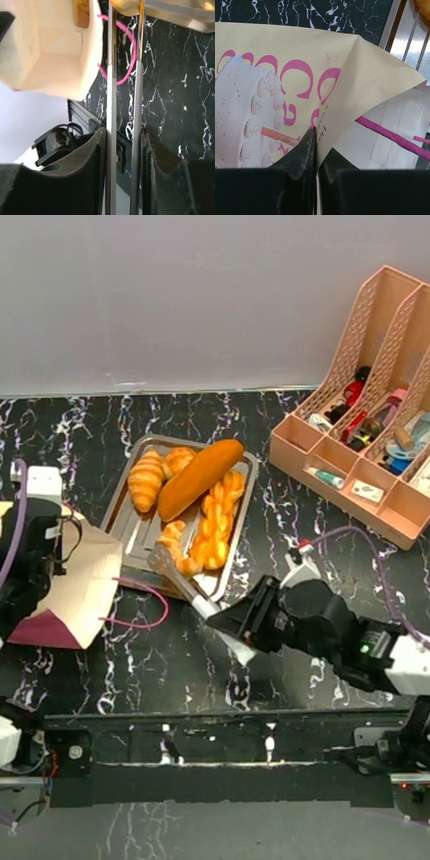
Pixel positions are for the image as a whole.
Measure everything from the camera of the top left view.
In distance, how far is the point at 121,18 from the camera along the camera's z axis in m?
0.34

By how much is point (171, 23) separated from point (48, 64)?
25.4cm

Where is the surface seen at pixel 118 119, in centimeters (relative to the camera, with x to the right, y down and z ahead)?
(2.4, 2.5, 40.8)

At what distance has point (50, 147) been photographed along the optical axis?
41.3 centimetres

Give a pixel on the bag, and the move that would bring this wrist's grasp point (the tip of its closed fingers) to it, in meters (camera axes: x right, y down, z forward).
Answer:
(44,53), offset (-0.143, -0.131, 0.282)

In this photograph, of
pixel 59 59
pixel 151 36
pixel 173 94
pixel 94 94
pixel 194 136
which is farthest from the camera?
pixel 94 94

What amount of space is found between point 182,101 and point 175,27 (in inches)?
3.61

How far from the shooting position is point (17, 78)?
338 mm

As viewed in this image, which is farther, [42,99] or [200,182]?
[42,99]

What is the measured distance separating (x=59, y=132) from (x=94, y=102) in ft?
0.43

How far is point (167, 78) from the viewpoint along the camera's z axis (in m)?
0.26

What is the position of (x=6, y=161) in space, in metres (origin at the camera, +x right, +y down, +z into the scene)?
(-0.340, 0.185, 0.715)

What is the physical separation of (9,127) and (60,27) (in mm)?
411

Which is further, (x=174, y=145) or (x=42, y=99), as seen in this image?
(x=42, y=99)

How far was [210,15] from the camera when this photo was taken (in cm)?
17.8

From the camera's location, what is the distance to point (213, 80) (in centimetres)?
19.0

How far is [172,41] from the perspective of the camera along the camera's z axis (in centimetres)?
23.7

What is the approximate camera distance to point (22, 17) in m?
0.35
